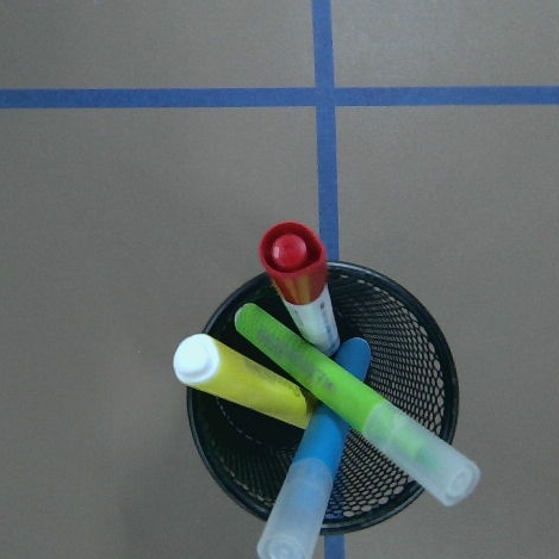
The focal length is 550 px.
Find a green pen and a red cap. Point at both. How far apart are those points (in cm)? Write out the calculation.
Green pen: pixel (430, 459), depth ≈ 16.7 cm
Red cap: pixel (292, 253), depth ≈ 14.0 cm
Difference across the image ≈ 7.6 cm
Depth difference = 16.7 - 14.0 = 2.7 cm
Distance = sqrt(difference across the image^2 + depth difference^2) = sqrt(7.6^2 + 2.7^2) = 8.1 cm
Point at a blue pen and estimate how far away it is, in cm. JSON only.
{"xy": [292, 529], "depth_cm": 15.3}
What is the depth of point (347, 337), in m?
0.273
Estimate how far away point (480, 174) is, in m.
0.286
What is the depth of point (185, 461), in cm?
27.5
